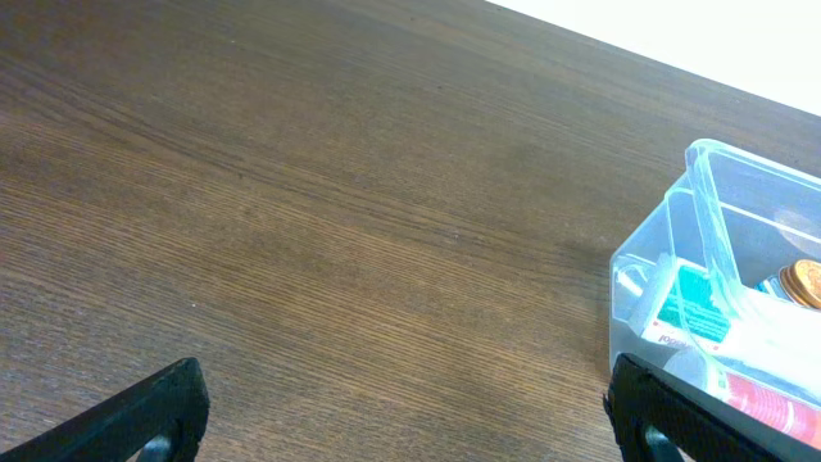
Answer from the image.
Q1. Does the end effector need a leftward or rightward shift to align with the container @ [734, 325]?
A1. In the photo, the container @ [734, 325] is found to the right of the gripper.

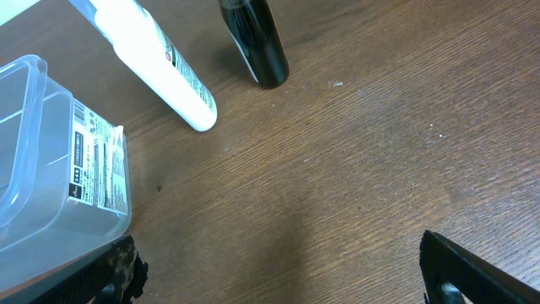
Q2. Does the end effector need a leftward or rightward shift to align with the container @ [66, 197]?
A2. In the photo, the container @ [66, 197] is found to the left of the gripper.

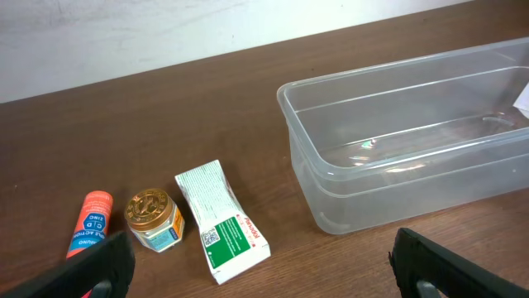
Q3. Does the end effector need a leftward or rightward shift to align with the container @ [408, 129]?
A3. In the photo, the container @ [408, 129] is found to the right of the gripper.

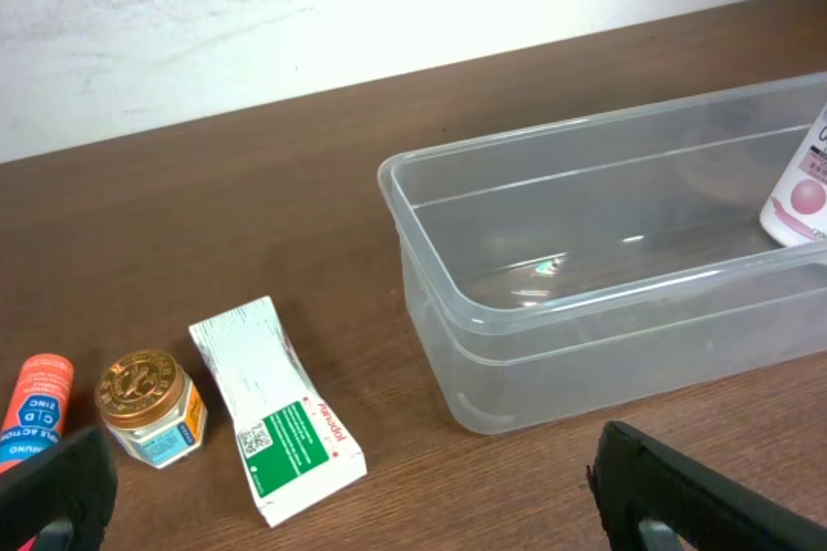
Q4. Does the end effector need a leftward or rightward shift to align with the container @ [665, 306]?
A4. In the photo, the container @ [665, 306] is found to the right of the gripper.

